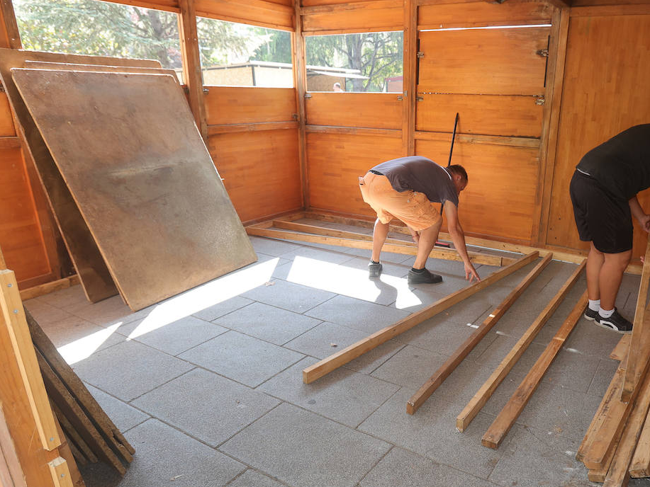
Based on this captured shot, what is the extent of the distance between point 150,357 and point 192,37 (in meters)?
3.33

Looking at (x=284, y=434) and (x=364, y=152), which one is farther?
(x=364, y=152)

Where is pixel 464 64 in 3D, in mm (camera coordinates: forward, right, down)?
(4855, 1426, -1825)

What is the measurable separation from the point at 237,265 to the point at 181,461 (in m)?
2.48

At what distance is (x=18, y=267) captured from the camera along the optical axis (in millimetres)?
4087

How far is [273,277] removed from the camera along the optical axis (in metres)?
4.34

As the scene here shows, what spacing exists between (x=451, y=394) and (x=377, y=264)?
6.18ft

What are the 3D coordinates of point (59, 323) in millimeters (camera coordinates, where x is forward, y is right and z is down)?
(3595, -1820, 562)

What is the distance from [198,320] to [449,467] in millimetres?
2123

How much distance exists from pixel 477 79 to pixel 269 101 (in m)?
2.46

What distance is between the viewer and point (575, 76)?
4.20 meters

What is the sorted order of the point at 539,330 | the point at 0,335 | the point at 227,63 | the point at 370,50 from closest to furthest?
the point at 0,335
the point at 539,330
the point at 227,63
the point at 370,50

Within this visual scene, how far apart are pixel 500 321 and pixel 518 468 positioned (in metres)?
1.45

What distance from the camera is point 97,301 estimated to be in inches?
155

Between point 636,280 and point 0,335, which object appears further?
point 636,280

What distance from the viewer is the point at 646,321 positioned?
9.60 feet

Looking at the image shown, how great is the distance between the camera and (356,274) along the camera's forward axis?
14.3 feet

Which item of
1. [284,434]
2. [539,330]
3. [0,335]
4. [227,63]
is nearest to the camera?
[0,335]

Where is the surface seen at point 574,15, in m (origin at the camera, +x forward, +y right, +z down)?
(4.11, 2.20, -2.01)

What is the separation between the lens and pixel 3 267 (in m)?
1.27

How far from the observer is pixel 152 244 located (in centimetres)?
398

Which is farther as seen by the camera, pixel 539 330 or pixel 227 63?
pixel 227 63

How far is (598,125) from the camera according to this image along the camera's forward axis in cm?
416
